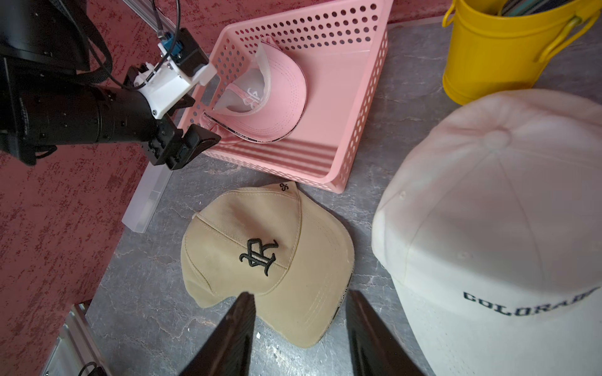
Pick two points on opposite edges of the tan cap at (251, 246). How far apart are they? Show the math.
Real size ~ 21.5 cm
Edges: (191, 222), (347, 284)
Apparent size = sqrt((347 - 191)**2 + (284 - 222)**2) = 168 px
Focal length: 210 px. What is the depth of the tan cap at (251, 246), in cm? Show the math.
Depth = focal length * real size / apparent size = 210 * 21.5 / 168 = 26.9 cm
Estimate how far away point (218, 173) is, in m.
0.444
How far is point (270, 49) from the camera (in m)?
0.387
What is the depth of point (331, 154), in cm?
33.2
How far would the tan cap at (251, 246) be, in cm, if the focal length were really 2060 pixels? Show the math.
Depth = focal length * real size / apparent size = 2060 * 21.5 / 168 = 263.6 cm
